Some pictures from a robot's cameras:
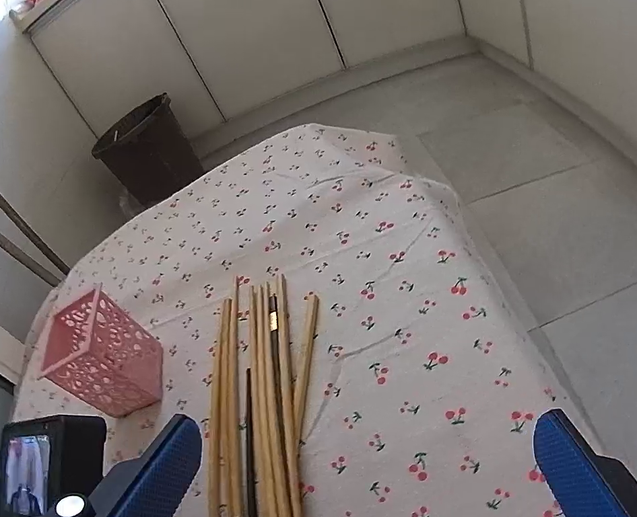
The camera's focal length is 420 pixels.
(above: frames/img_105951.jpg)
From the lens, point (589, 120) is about 73.6 cm away.
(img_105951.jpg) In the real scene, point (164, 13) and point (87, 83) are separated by 31.6 cm, point to point.
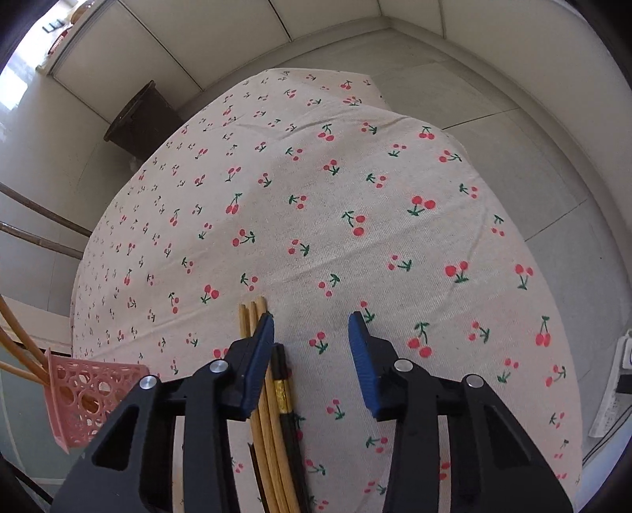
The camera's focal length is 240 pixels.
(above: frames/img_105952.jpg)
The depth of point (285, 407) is 11.6 cm.
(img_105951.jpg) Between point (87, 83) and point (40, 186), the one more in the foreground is point (40, 186).
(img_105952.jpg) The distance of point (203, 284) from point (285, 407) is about 10.2 cm.
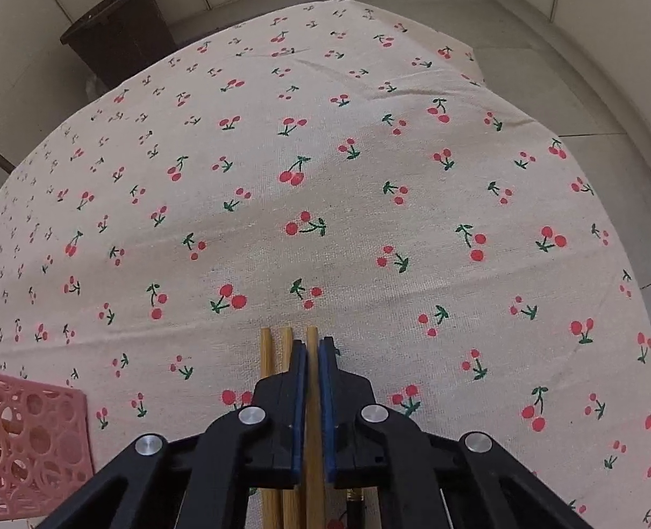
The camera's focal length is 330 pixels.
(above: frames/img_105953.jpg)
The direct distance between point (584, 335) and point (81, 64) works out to 113.1 cm.
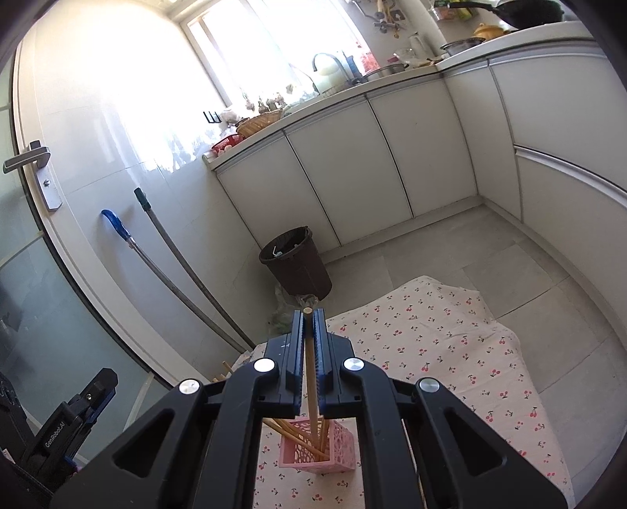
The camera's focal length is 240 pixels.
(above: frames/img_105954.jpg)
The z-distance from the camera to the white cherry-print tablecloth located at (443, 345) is 35.8 cm.
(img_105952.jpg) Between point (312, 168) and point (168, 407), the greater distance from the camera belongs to point (312, 168).
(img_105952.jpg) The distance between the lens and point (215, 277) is 16.1 cm.
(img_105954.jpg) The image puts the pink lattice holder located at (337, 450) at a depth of 23.6 cm.
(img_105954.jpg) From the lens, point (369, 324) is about 49.3 cm away.
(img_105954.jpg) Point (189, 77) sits 107.7 cm from the camera.
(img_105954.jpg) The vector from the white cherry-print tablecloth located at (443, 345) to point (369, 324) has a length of 17.3 cm.
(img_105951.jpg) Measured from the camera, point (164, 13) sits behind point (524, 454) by 76.5 cm.
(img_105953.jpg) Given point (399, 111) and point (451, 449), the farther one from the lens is point (399, 111).
